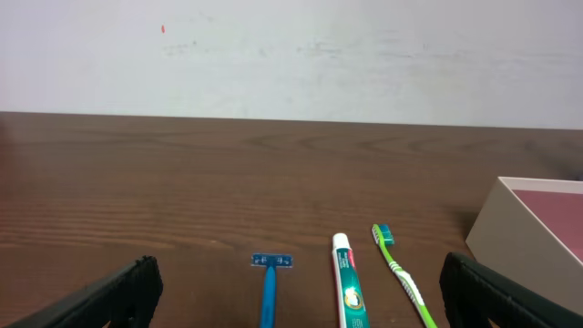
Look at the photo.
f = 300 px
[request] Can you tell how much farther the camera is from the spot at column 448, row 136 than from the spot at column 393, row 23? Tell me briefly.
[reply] Around 0.079 m, I think.
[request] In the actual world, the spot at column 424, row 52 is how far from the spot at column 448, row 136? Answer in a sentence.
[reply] They're about 0.171 m apart.
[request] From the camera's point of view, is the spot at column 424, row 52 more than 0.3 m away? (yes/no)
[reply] Yes
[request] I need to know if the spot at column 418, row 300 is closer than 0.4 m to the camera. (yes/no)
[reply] Yes
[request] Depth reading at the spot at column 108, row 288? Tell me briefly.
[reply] Roughly 0.071 m.
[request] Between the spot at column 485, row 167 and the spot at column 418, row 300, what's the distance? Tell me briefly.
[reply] Just about 0.329 m.
